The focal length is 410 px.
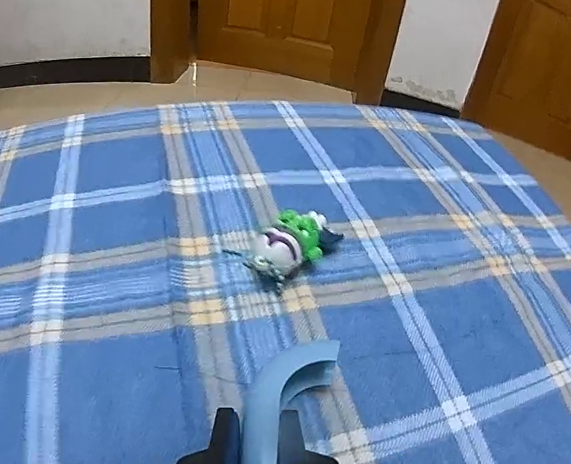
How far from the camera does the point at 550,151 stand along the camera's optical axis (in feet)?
6.331

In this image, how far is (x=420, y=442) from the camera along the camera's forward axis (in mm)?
127

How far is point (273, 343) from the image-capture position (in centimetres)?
15.1

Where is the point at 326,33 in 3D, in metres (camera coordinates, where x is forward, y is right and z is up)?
(1.734, 0.193, 0.926)

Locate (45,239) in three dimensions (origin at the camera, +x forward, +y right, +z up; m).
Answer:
(0.177, -0.117, 0.001)

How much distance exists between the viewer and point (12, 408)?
114 mm

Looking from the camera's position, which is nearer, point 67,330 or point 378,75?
point 67,330

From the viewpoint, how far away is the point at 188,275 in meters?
0.171

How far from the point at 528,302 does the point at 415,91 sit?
1.641m

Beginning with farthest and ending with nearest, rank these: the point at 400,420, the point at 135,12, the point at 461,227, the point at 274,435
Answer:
the point at 135,12 > the point at 461,227 > the point at 400,420 > the point at 274,435

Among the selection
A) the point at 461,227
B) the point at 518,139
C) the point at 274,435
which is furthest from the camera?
the point at 518,139

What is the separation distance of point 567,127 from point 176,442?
7.954ft

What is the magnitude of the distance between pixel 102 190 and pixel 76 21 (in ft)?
5.902

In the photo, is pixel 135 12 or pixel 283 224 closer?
pixel 283 224

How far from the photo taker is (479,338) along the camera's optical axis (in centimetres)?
16.7

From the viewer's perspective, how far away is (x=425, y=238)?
0.213 meters

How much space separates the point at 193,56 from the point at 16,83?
3.003ft

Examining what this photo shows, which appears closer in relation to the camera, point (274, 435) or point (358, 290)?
point (274, 435)

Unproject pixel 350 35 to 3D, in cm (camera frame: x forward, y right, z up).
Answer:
(170.4, 29.6, 90.3)

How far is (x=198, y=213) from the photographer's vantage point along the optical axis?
20.3 cm

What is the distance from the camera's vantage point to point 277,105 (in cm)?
30.9

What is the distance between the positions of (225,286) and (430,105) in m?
1.731

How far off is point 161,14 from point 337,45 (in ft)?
2.545
